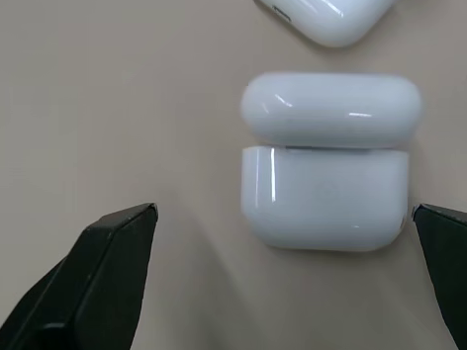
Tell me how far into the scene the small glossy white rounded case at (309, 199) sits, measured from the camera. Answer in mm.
The small glossy white rounded case at (309, 199) sits 101 millimeters from the camera.
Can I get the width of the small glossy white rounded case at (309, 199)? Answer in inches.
Width-wise, the small glossy white rounded case at (309, 199) comes in at 1.0 inches.
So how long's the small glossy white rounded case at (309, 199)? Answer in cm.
The physical length of the small glossy white rounded case at (309, 199) comes to roughly 4.4 centimeters.
